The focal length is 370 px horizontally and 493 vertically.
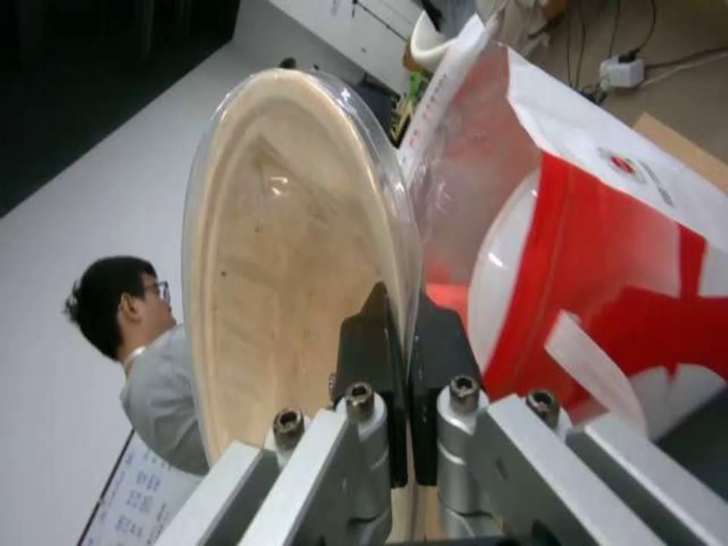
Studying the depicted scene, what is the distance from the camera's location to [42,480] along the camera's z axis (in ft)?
7.261

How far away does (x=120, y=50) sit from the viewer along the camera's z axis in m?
4.237

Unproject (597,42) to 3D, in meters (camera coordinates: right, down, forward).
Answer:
(1.215, -0.903, 1.880)

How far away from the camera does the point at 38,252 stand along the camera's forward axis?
2.882m

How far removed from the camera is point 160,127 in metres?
4.078

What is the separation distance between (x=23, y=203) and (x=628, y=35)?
4.269 metres

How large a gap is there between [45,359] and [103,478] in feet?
2.727

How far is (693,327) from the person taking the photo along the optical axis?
0.924 feet

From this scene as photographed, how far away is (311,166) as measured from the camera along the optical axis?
0.162m

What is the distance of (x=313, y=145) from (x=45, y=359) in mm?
3313

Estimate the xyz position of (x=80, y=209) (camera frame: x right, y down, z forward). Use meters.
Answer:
(-2.484, -0.436, 3.206)

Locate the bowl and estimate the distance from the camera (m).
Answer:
[280,251], 0.193 m

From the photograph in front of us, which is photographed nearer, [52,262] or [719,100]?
[719,100]

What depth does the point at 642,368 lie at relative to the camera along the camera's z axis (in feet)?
0.924

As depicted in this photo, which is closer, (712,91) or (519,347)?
(519,347)

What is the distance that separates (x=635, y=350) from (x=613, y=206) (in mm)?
89

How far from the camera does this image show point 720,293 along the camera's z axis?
0.925ft

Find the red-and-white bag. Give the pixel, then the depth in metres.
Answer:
[607,251], 0.244 metres

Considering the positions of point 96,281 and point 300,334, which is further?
point 96,281
